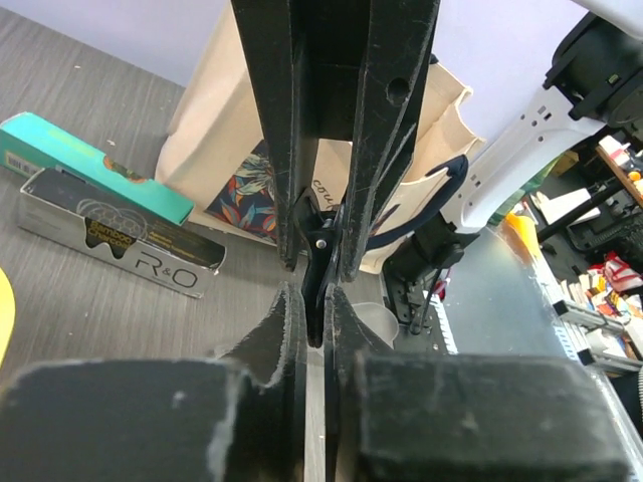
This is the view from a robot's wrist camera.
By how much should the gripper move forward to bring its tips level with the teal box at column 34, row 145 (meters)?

Around 0.231 m forward.

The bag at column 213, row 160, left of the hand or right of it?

Left, judging by the image.

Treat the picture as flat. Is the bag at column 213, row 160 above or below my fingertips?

The bag at column 213, row 160 appears above the fingertips in the picture.

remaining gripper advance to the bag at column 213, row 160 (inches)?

That'd be 10.0 in.

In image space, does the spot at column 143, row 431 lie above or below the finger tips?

The spot at column 143, row 431 appears below the finger tips in the photo.

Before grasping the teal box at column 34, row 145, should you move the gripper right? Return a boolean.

False

